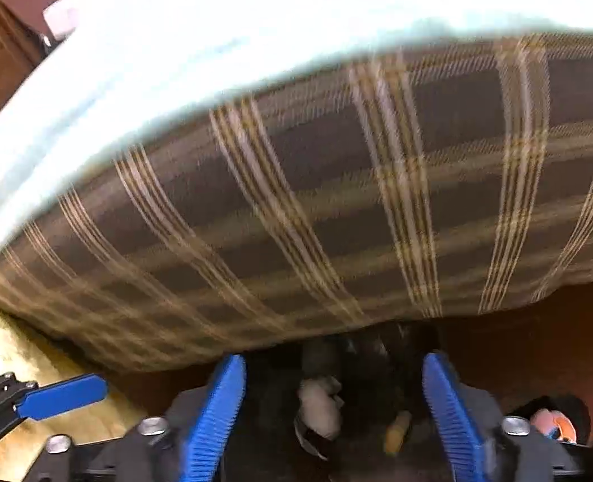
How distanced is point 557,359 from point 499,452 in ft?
1.329

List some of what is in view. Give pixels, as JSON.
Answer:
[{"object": "white yarn wad", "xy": [320, 402]}]

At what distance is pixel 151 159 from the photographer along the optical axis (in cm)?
8.5

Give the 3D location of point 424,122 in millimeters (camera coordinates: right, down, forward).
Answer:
(29, -28, 73)

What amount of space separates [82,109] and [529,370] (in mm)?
479

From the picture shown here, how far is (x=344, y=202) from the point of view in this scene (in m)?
0.095

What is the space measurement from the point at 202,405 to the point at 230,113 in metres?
0.076

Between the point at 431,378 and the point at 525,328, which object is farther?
the point at 525,328

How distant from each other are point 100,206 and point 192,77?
52mm

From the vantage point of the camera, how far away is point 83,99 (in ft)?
0.268

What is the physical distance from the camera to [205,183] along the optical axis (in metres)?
0.091

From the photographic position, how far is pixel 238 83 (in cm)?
7.1

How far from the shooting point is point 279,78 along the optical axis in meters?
0.069

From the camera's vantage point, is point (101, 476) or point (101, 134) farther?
point (101, 134)

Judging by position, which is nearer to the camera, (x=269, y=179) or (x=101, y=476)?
(x=101, y=476)

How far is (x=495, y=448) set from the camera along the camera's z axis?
0.062 metres

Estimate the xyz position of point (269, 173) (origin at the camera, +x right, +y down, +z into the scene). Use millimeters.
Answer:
(-7, -17, 88)

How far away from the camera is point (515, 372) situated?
346 millimetres
